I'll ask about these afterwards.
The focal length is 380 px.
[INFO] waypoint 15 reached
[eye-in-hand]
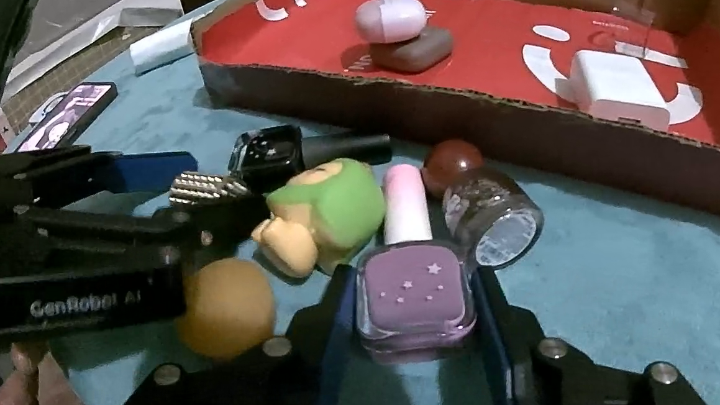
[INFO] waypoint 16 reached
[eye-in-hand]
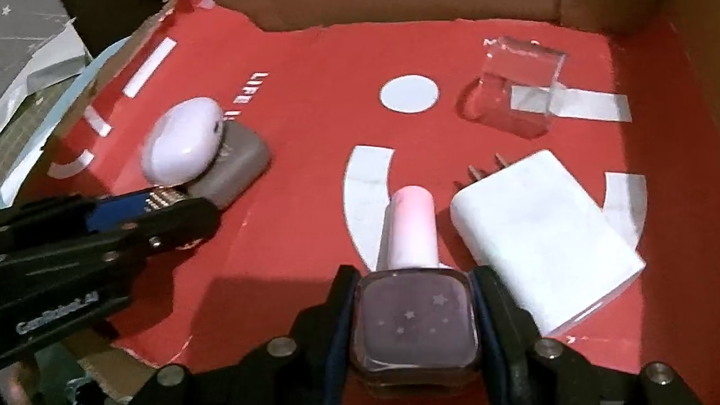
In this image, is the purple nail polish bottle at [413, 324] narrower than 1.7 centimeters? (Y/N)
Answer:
N
